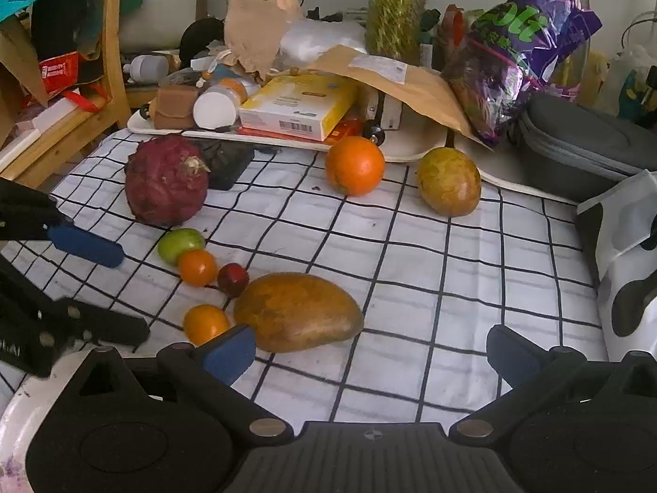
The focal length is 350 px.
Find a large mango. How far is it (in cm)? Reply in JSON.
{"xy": [298, 312], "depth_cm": 19.1}
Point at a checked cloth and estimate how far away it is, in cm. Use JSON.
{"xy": [424, 253], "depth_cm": 26.9}
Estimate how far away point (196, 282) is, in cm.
23.0
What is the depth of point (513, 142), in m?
0.346
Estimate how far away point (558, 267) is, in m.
0.264
